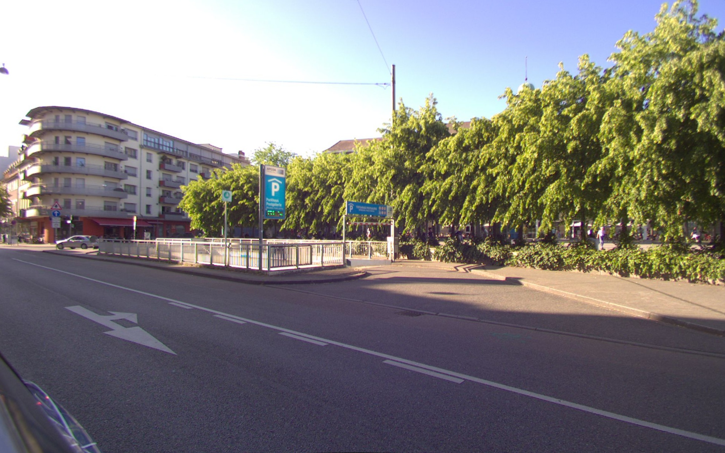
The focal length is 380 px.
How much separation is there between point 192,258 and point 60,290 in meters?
7.01

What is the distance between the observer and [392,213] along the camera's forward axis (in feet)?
63.4

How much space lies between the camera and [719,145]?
990 centimetres

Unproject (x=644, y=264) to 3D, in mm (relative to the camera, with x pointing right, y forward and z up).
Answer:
(8932, 11682, -1169)

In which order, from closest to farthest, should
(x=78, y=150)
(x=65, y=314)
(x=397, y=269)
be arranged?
(x=65, y=314) < (x=397, y=269) < (x=78, y=150)

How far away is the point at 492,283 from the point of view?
11.6 metres

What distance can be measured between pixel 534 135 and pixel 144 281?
1438cm

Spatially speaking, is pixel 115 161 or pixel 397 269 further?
pixel 115 161

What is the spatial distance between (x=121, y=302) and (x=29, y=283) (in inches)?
238

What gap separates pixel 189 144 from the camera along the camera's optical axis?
7058 centimetres

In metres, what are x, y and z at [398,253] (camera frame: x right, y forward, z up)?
(2.39, 21.45, -1.58)

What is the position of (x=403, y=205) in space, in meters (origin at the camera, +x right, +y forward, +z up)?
(2.37, 19.04, 0.94)

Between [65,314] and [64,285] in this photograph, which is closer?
[65,314]

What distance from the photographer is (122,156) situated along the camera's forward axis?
184 feet

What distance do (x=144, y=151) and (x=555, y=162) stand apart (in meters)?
64.5

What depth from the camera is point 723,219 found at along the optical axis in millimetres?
10790

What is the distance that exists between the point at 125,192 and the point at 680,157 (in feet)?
209

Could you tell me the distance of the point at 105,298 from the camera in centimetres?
884

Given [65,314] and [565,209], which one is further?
[565,209]

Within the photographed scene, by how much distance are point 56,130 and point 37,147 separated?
3.45 metres

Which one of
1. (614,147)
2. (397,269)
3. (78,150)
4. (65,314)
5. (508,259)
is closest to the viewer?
(65,314)

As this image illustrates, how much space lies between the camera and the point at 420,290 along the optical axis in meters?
10.6

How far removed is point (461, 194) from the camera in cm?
1687
